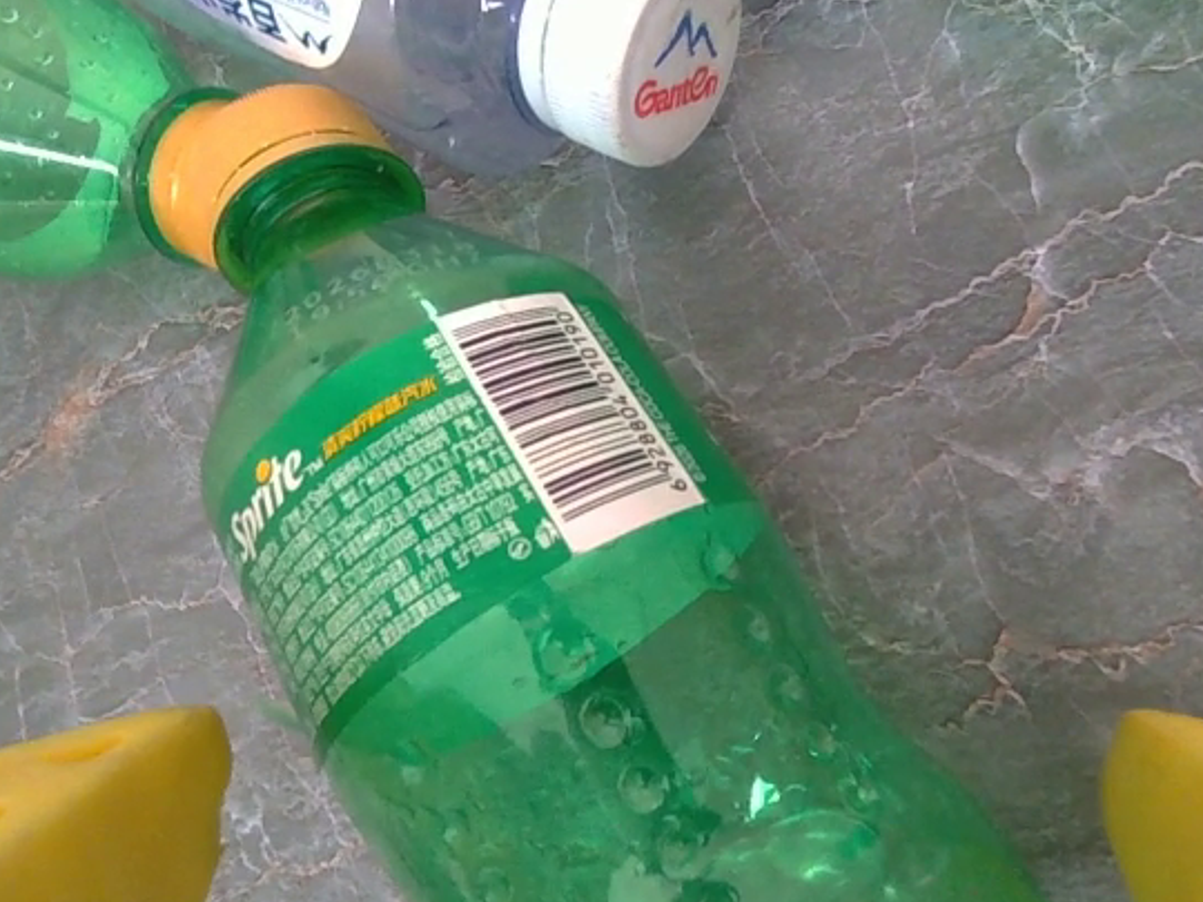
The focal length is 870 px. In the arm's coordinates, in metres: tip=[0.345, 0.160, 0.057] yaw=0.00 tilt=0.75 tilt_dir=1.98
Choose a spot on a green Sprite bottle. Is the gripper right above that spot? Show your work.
Green Sprite bottle: pixel (546, 633)
Where the gripper would land: (669, 752)
Gap right in the image ~ -0.006 m
Gap up in the image ~ 0.012 m
Image right, in the arm's axes = (cos(yaw), sin(yaw)) = (cos(0.00), sin(0.00)) = (1.000, 0.000)
Image up, in the arm's axes = (-sin(yaw), cos(yaw)) = (0.000, 1.000)
Move = gap right * image right + gap up * image up = -0.006 * (1.000, 0.000) + 0.012 * (0.000, 1.000) = (-0.006, 0.012) m
New position = tip + move = (0.345, 0.160) + (-0.006, 0.012) = (0.339, 0.172) m
Distance to move = sqrt((-0.006)**2 + 0.012**2) = 0.013 m
Lined up (within 0.02 m)? 0.013 < 0.02, so yes
